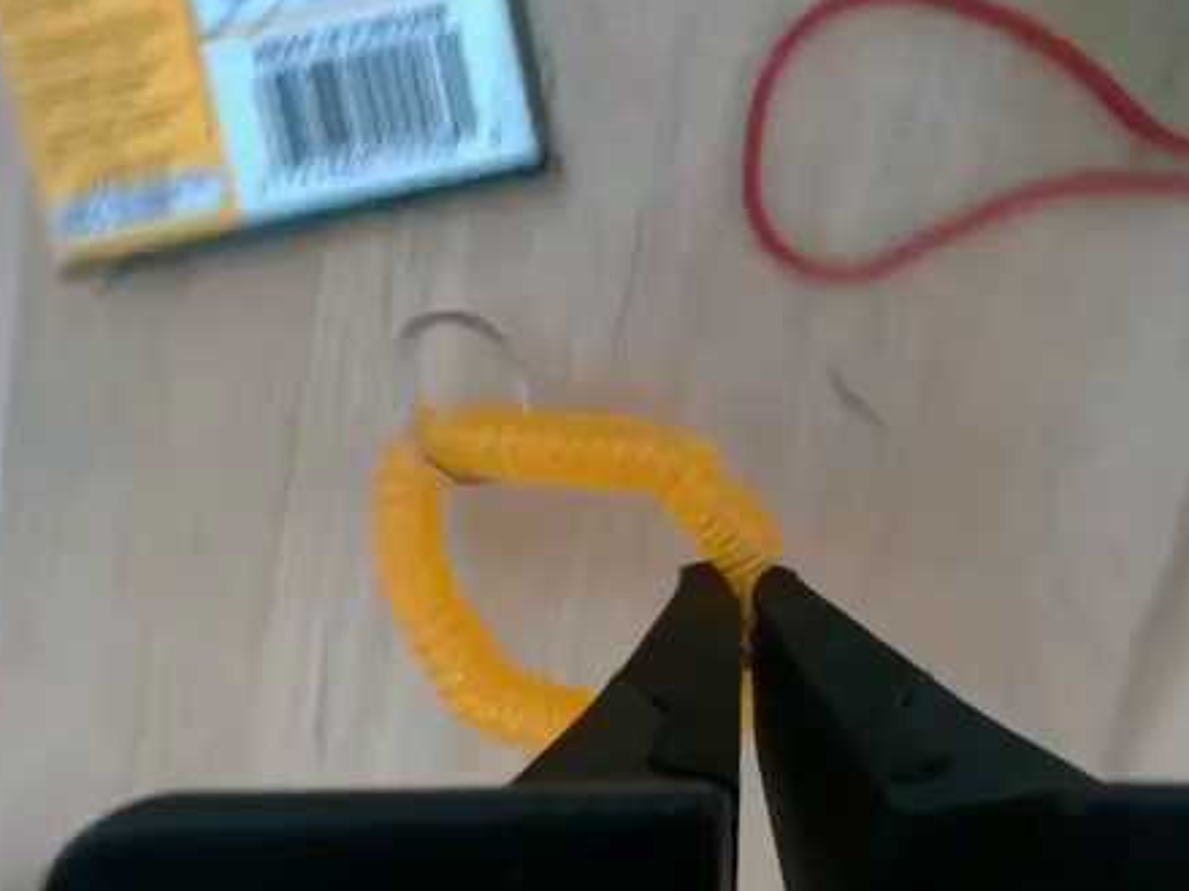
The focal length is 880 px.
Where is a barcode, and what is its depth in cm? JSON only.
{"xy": [372, 101], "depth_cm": 11.7}
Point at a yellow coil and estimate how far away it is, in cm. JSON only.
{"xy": [486, 445], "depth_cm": 12.9}
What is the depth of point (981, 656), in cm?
14.1
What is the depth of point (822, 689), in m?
0.072
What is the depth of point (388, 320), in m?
0.135
